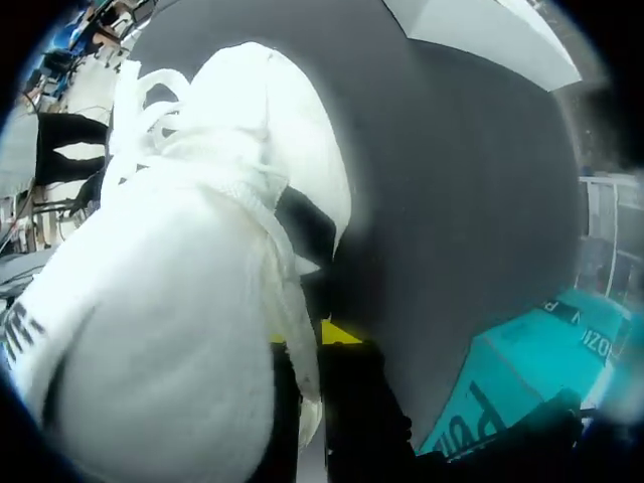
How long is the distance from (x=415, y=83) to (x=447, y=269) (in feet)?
0.535

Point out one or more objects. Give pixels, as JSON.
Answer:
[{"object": "shoe", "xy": [200, 253]}]

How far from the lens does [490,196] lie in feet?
0.462

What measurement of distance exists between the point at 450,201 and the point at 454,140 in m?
0.054

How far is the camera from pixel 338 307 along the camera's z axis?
163 mm

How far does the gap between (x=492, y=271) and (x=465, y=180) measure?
9.2 centimetres

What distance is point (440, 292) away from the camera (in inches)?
6.19

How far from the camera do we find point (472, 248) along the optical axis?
5.89 inches

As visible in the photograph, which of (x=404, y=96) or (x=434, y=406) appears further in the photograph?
(x=434, y=406)

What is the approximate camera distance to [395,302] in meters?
0.160

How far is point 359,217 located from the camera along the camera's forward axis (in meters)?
0.151

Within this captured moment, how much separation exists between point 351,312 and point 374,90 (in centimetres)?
18.2

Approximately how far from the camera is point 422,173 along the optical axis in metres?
0.143

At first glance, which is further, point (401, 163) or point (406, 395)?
point (406, 395)

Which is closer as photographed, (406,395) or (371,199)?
(371,199)

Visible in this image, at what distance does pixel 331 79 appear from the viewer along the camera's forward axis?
0.437 feet

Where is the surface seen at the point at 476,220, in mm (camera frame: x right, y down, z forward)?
(140, -19, 145)

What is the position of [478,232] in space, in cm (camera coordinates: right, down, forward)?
(14.3, -0.9, 14.7)
